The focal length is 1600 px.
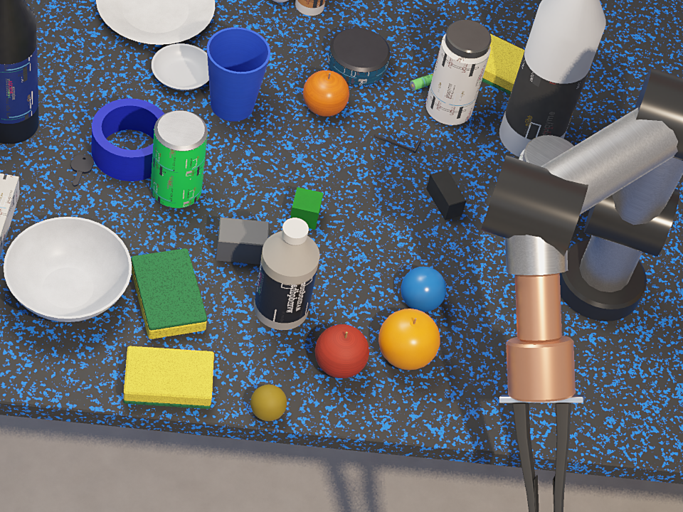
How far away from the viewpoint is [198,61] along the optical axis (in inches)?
86.64

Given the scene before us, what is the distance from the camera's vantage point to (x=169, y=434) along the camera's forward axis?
2824 mm

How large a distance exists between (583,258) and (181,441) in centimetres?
103.8

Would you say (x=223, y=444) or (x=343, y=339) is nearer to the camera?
(x=343, y=339)

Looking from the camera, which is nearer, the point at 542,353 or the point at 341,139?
the point at 542,353

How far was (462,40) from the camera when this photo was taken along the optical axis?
2094 mm

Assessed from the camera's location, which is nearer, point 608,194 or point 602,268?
point 608,194

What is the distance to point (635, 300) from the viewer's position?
202.1cm

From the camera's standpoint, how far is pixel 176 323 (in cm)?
191.4

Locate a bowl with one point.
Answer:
[67, 269]

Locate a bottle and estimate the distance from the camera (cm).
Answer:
(287, 276), 187.3 cm

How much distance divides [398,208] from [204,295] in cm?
29.7

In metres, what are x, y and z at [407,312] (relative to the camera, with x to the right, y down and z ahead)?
(0.079, 0.068, 1.922)

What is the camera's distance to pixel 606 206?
190.3 centimetres

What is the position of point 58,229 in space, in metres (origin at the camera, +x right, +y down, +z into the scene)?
(-0.348, -0.033, 1.964)

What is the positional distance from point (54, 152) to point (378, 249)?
44.1cm

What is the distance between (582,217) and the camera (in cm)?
213.5

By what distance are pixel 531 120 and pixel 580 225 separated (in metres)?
0.15

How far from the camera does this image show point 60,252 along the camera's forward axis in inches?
77.62
